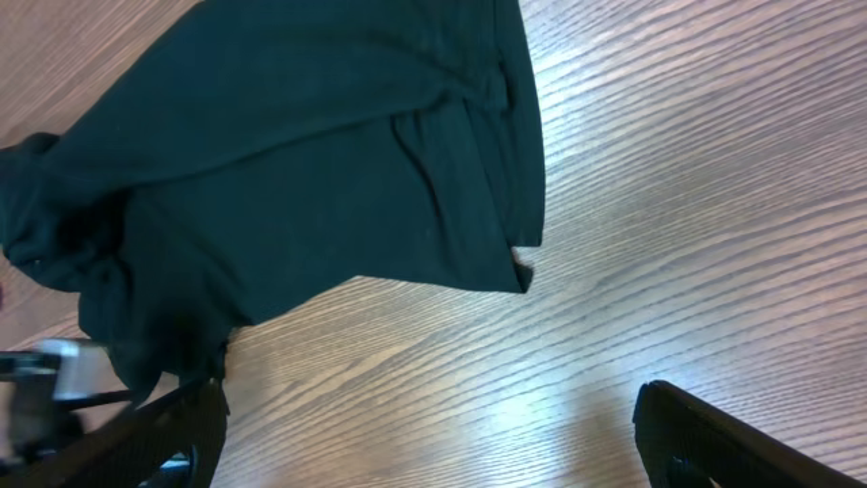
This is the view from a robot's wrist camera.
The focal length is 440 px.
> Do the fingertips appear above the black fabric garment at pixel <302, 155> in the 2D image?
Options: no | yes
no
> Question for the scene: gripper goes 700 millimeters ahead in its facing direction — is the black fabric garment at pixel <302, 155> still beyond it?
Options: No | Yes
No
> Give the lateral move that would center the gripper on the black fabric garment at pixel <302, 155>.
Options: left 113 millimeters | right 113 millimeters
left 113 millimeters
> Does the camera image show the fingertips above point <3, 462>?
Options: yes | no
yes
